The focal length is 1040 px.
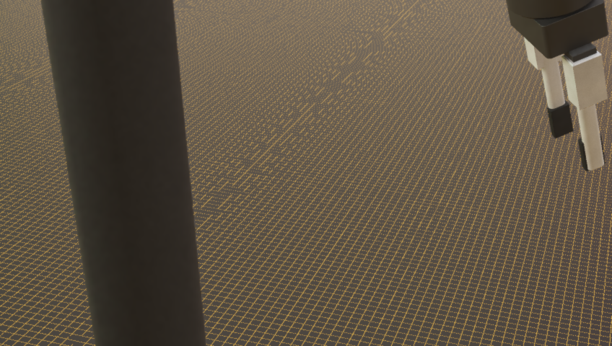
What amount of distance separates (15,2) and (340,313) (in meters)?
1.62

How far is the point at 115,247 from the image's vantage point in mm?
510

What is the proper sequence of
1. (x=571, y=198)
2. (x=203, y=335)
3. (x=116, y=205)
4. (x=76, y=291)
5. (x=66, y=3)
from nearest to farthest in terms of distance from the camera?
1. (x=66, y=3)
2. (x=116, y=205)
3. (x=203, y=335)
4. (x=76, y=291)
5. (x=571, y=198)

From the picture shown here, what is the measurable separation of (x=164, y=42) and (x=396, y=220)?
1.01m

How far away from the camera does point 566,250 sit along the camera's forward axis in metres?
1.40

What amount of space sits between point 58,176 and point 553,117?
2.830 feet

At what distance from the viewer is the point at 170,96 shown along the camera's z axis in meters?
0.49

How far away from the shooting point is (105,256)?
0.51 meters

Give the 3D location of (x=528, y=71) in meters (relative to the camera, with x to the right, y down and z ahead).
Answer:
(0.470, -0.214, 2.186)

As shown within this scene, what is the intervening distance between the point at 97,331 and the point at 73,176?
0.09 m

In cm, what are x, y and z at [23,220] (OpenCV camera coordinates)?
(-38.3, 6.5, 140.6)

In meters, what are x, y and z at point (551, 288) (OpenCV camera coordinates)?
(0.308, 0.145, 1.298)

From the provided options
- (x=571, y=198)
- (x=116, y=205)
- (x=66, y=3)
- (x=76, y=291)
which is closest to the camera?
(x=66, y=3)

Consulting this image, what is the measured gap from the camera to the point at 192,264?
0.54 m

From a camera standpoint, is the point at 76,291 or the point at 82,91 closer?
the point at 82,91

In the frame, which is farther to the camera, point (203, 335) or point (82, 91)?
point (203, 335)

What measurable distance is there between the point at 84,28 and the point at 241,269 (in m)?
0.87

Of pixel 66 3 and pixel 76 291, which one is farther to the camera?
pixel 76 291

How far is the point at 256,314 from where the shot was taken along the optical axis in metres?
1.21

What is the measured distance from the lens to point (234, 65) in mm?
2123

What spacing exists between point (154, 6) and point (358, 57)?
177.9 cm

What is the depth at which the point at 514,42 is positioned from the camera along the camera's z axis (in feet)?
7.89

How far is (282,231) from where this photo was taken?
1413mm
